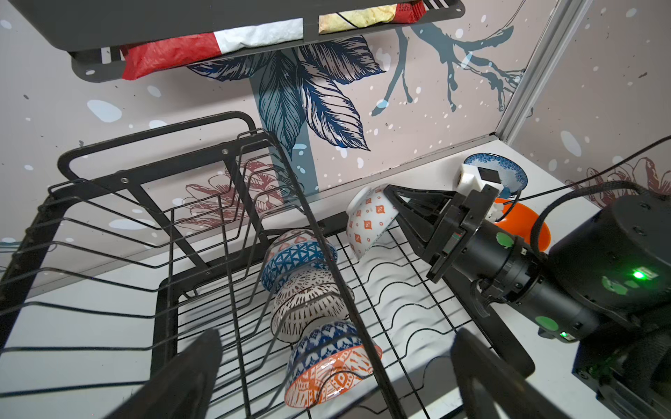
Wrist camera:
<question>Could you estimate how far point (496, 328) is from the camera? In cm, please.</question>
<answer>Around 30.6 cm.</answer>
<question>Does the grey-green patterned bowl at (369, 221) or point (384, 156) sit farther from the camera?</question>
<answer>Point (384, 156).</answer>
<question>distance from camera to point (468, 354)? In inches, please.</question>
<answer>Around 3.3 in.</answer>
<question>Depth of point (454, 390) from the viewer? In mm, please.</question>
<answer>Around 308 mm.</answer>
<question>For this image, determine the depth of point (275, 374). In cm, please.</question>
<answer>Around 32.1 cm.</answer>
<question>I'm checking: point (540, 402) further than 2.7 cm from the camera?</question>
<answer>Yes.</answer>
